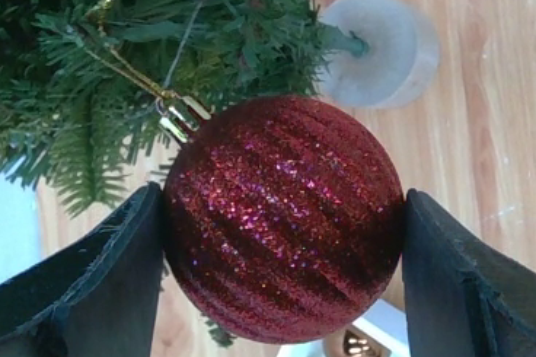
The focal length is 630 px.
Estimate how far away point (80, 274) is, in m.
0.093
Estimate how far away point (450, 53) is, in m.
0.424
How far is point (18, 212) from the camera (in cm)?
60.8
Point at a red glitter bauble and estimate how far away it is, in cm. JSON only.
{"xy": [281, 190], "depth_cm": 12.9}
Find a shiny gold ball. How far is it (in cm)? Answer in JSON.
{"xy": [359, 356], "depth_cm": 41.4}
